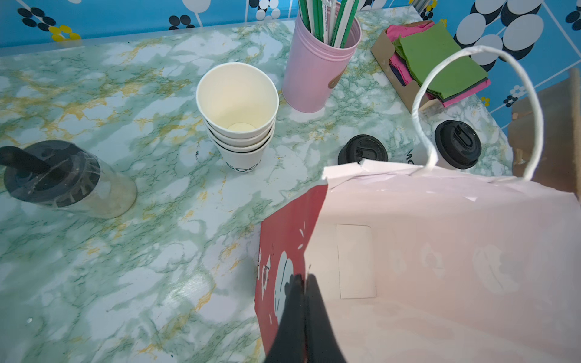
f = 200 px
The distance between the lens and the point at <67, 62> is 35 centimeters.
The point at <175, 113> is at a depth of 37 centimeters.
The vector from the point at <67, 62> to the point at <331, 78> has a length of 45 centimeters.
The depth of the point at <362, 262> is 34 centimeters.
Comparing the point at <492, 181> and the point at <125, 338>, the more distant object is the point at <125, 338>.
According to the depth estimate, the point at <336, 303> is 31 centimeters from the camera.
